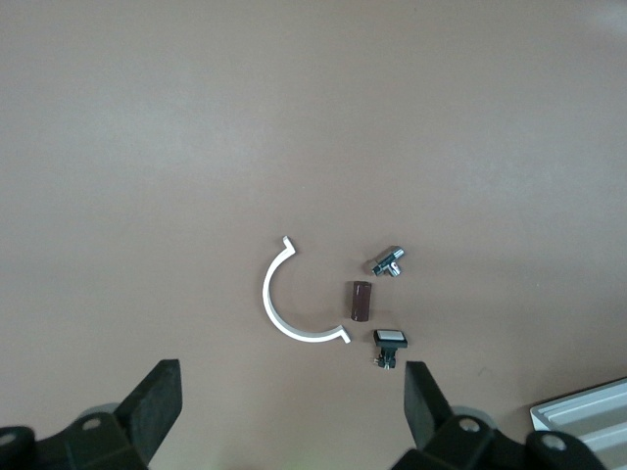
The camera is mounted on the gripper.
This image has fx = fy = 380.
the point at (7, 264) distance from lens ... 60.1 centimetres.
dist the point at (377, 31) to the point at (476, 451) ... 60.7 centimetres.
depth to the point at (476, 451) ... 9.6 centimetres.
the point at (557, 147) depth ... 60.9 centimetres.
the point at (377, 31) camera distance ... 57.4 centimetres.
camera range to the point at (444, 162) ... 60.6 centimetres.
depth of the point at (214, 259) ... 61.3 centimetres.
